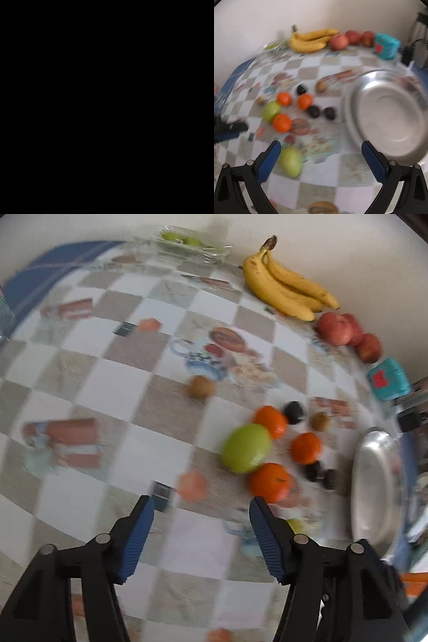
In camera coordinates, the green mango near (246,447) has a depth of 173mm.
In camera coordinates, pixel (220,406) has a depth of 217mm.
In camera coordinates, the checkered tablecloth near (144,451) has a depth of 177mm.
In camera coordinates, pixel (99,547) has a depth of 59mm.
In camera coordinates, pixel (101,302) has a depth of 216mm.
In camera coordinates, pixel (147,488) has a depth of 167mm.
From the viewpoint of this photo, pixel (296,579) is 50mm away.
